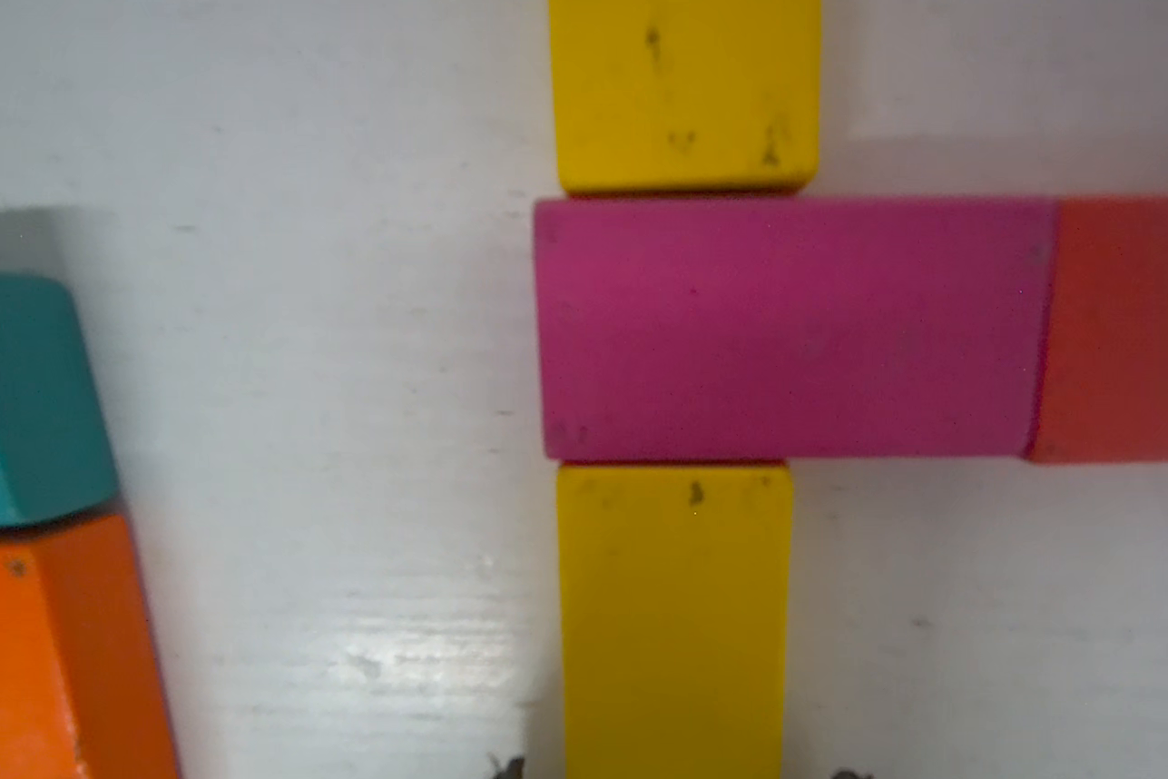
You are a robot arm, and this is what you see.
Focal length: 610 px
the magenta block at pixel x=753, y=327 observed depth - 0.074 metres
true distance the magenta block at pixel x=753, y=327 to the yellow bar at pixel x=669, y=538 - 0.027 metres
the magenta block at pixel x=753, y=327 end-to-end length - 0.061 metres
